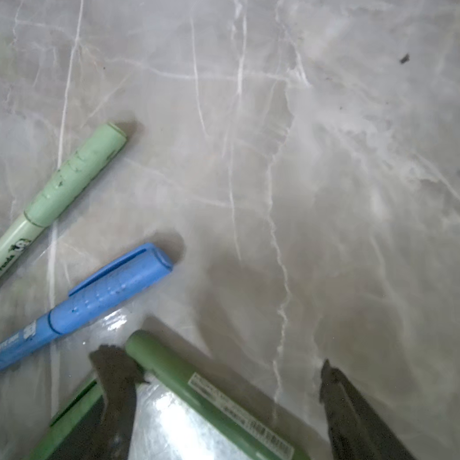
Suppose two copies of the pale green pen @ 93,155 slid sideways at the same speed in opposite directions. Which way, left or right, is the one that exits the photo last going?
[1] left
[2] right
2
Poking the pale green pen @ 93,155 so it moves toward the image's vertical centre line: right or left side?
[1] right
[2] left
2
